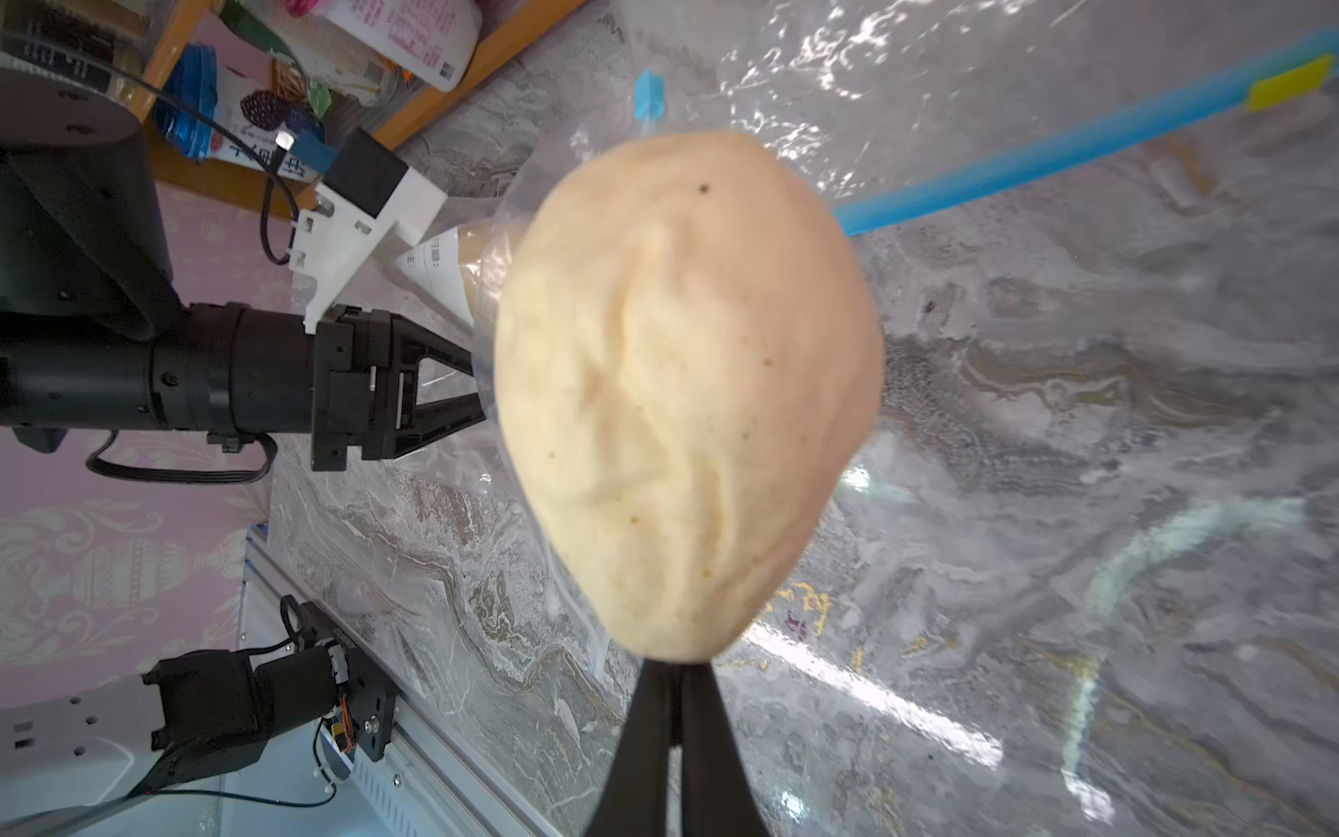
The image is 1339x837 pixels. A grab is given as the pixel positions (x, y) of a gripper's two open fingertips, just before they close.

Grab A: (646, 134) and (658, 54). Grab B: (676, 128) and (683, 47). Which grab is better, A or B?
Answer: A

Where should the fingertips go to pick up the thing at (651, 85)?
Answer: [[630, 103], [679, 84]]

